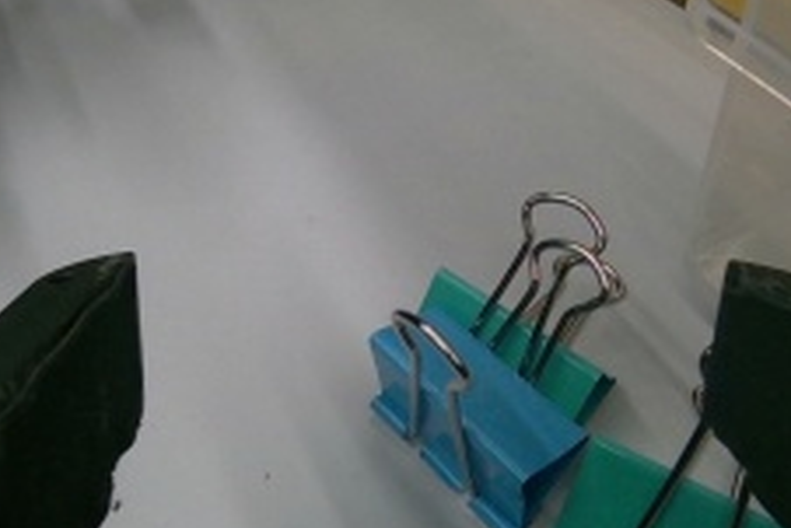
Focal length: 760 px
Q: Please report the distance between the lens and the blue clip at column 502, row 442. Round it.
A: approximately 5 in
